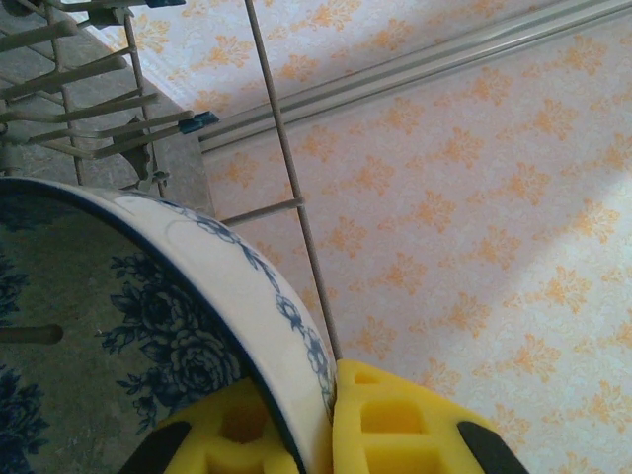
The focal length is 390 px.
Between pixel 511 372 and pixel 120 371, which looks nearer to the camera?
pixel 120 371

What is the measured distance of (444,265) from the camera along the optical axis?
51.0 centimetres

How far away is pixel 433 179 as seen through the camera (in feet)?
1.73

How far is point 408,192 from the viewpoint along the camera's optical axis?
531 millimetres

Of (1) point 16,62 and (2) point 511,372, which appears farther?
(2) point 511,372

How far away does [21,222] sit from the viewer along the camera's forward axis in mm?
87

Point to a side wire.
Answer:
(288,166)

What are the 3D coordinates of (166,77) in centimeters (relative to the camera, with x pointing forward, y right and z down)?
(44.4, -17.8, -18.1)

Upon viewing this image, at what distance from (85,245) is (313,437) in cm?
7.8

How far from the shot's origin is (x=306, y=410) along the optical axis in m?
0.06

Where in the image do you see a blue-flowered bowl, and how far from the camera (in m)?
(148, 316), 0.116 m

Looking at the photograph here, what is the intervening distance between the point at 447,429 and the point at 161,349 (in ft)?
0.29

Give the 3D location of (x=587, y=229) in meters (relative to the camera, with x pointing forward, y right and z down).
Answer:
(0.484, 0.338, -0.005)

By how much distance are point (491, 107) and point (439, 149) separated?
0.09 meters

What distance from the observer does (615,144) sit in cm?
49.0

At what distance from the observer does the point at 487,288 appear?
0.50 metres

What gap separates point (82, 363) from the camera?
0.391 feet

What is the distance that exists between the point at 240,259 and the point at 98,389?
8.4 centimetres

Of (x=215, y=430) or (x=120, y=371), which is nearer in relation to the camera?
(x=215, y=430)
